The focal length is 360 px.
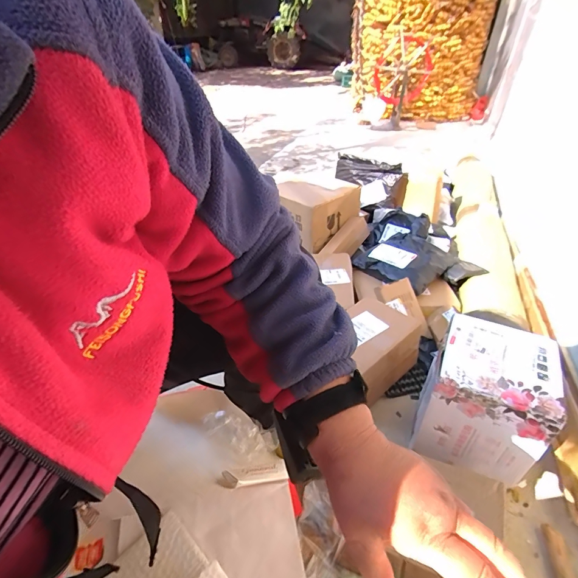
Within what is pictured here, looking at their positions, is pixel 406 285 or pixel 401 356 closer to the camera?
pixel 401 356

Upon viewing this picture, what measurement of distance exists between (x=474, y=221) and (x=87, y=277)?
4.926 ft

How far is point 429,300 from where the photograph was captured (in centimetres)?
106.6

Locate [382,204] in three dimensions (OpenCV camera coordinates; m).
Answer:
(0.387, -0.351, 1.476)

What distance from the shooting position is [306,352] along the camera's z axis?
296 millimetres

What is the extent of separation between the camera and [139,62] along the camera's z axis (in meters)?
0.171

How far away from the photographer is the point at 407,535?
0.815ft

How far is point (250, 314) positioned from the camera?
31.4 centimetres

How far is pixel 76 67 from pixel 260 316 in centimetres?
21.4

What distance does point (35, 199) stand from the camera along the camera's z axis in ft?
0.437

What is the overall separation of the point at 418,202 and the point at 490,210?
0.268 m

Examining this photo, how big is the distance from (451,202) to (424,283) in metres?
0.848

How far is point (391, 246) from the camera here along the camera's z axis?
1150 mm

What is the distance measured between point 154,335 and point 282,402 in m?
0.145

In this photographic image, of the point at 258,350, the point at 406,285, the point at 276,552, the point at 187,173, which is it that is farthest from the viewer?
the point at 406,285

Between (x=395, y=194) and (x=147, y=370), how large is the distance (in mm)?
1389

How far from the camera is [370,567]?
0.262m

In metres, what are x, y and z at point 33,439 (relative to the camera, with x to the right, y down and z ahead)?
(-0.100, 0.059, 0.139)

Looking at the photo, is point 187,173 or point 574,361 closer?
point 187,173

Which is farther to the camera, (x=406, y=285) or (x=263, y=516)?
(x=406, y=285)

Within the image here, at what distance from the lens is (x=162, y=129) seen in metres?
0.194

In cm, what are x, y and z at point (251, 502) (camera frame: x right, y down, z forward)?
(-5.3, 30.0, 50.2)

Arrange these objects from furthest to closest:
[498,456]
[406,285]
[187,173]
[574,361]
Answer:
[406,285], [574,361], [498,456], [187,173]
